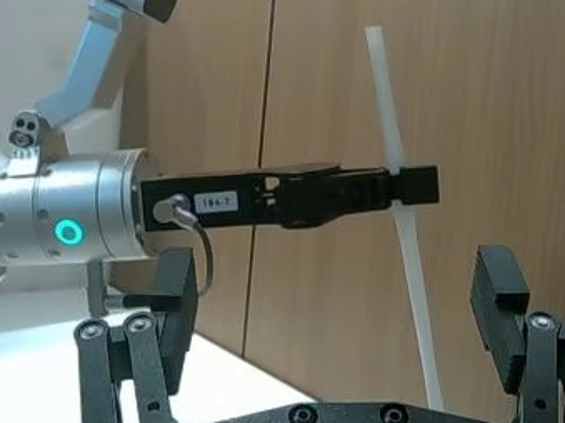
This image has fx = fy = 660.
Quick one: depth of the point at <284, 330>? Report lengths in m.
It's 0.749 m away.

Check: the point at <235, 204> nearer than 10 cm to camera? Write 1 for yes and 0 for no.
0

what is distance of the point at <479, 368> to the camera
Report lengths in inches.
I'd say 21.5 in.

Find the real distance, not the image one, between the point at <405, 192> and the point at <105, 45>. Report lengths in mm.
It's about 168 mm.

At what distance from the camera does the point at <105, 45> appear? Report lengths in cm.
33.0 cm from the camera.

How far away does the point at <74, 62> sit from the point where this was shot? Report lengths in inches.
The depth is 13.2 in.

